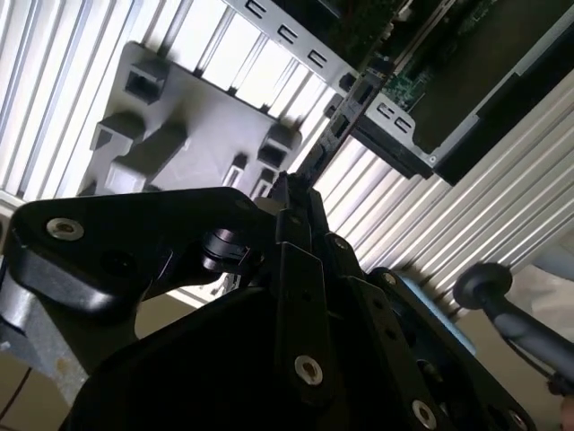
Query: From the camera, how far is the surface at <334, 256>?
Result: 11.5 cm
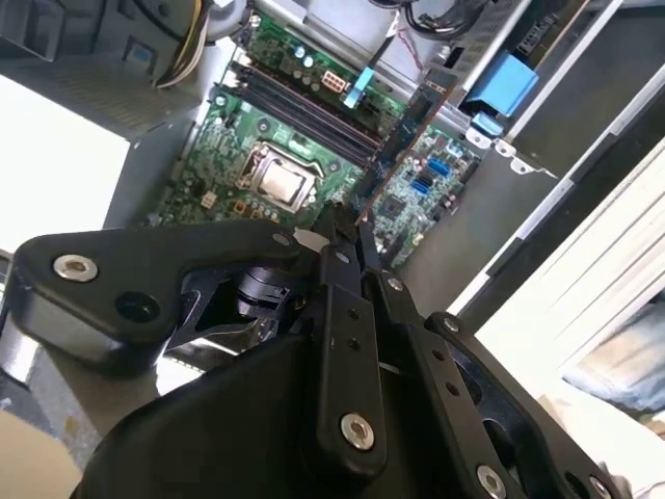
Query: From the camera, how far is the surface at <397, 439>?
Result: 7.4 cm
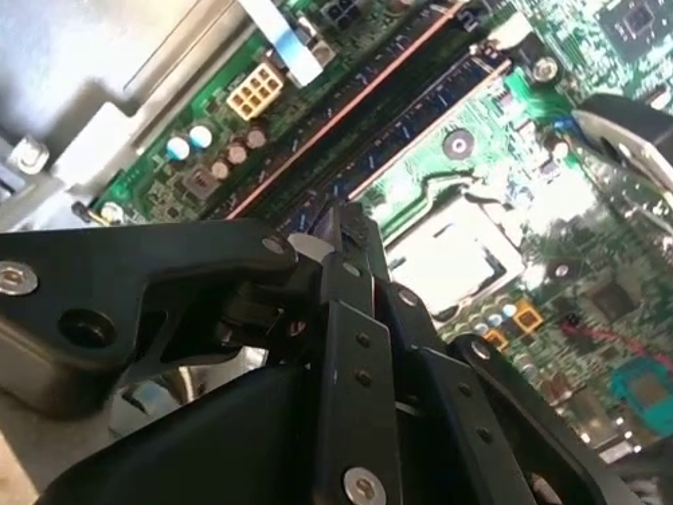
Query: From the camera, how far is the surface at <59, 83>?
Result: 20.5 cm
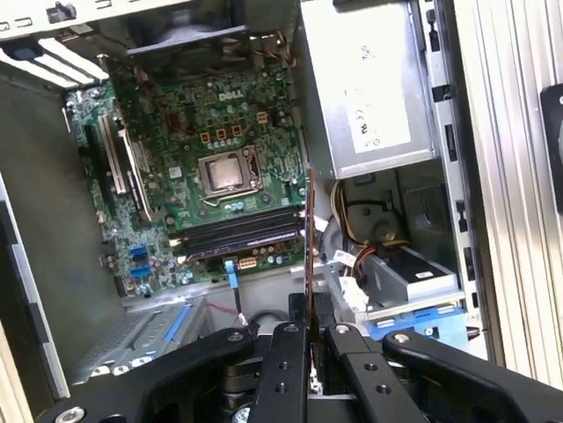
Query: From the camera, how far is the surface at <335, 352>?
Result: 10.8 cm
